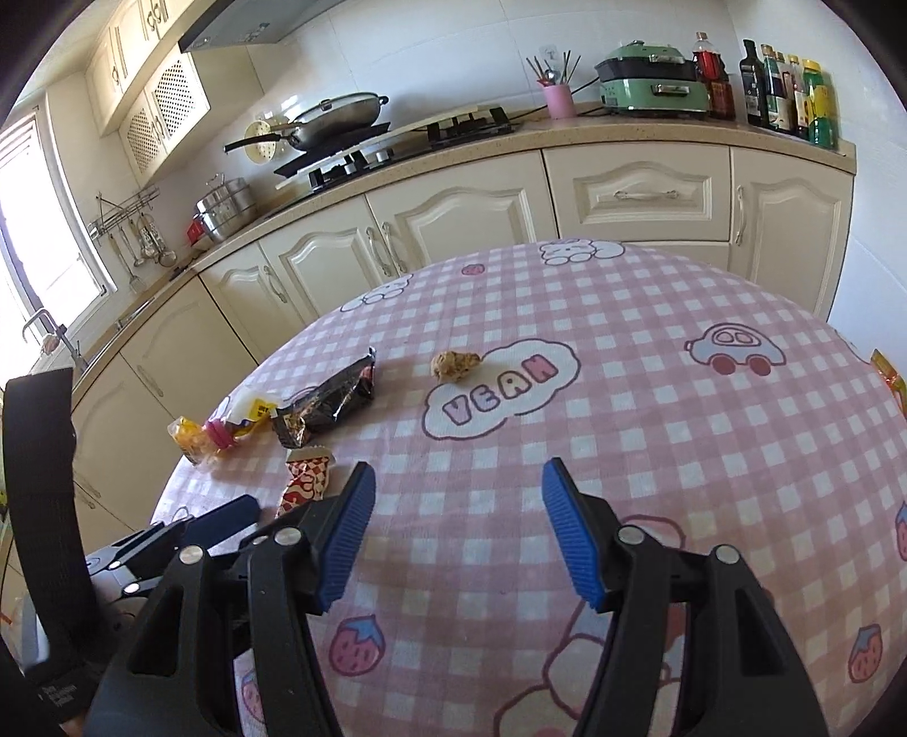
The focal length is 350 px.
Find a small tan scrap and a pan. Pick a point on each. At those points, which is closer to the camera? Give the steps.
Small tan scrap: at (448, 367), depth: about 20.4 cm
Pan: at (335, 116), depth: about 75.8 cm
Compare the depths: 20.4 < 75.8
Closer: small tan scrap
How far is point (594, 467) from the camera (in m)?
0.147
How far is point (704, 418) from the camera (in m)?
0.141
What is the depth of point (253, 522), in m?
0.173
